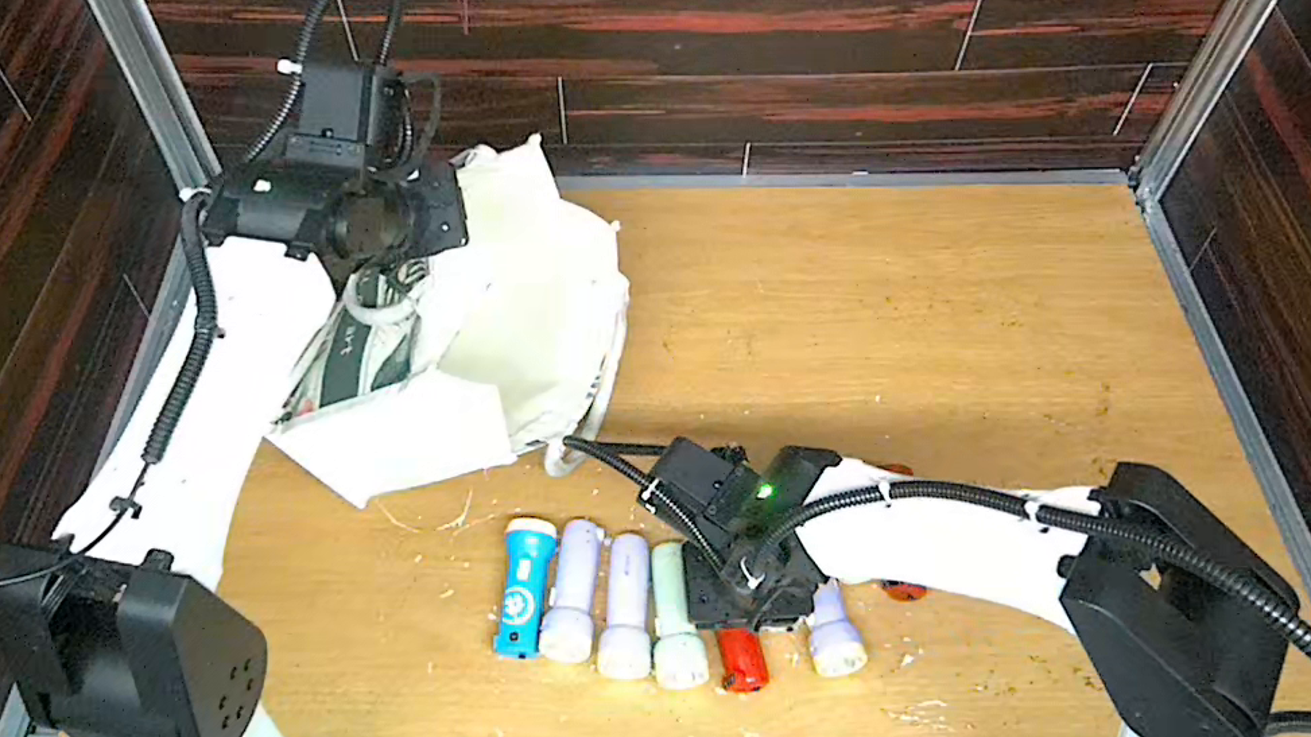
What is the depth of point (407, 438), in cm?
77.5
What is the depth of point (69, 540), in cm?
43.7
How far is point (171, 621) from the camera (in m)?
0.417
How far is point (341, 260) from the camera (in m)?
0.566
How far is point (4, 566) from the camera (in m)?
0.429
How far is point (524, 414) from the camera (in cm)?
85.7
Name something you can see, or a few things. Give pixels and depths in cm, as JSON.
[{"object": "blue flashlight", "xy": [528, 555], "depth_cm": 88.4}]
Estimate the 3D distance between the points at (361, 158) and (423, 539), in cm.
46.6
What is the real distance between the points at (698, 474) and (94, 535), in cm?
39.6
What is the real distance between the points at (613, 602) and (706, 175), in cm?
56.9
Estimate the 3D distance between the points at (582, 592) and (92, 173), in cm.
66.4
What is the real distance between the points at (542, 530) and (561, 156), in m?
0.500
